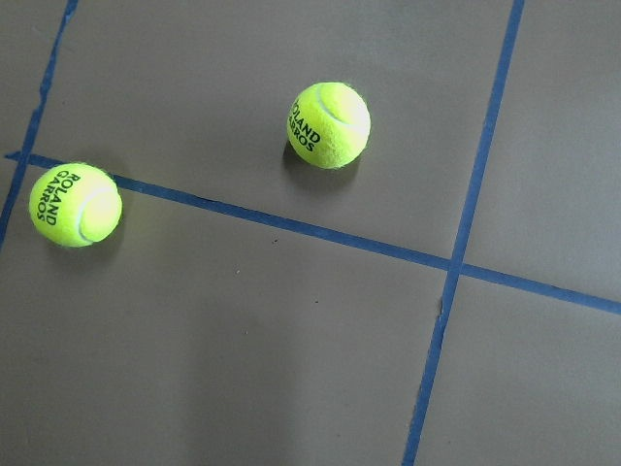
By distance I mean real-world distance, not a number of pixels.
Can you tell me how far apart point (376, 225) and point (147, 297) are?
0.214 meters

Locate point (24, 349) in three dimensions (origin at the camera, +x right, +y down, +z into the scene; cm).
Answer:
(-25.5, 10.5, 39.8)

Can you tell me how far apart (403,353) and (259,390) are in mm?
129

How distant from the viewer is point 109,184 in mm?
365

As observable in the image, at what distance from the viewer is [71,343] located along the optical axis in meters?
0.397

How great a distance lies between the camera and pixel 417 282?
39.2 cm

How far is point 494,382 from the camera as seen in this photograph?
0.385 metres

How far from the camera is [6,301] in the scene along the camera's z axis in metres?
0.401

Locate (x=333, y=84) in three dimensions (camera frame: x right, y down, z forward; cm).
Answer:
(1.7, -11.5, 35.1)

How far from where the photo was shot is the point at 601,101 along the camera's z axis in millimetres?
398

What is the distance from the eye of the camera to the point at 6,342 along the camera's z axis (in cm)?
39.9

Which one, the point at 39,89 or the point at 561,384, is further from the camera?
the point at 39,89

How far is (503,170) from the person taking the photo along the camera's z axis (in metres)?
0.397

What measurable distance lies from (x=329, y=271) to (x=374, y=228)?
0.179 feet

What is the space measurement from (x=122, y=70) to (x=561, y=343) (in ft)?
1.510

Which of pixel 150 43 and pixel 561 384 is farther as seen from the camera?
pixel 150 43

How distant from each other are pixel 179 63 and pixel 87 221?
6.59 inches

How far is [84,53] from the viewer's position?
0.415 metres

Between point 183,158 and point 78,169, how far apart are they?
0.286 ft

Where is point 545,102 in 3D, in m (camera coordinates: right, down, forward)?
(0.209, -0.115, 0.400)
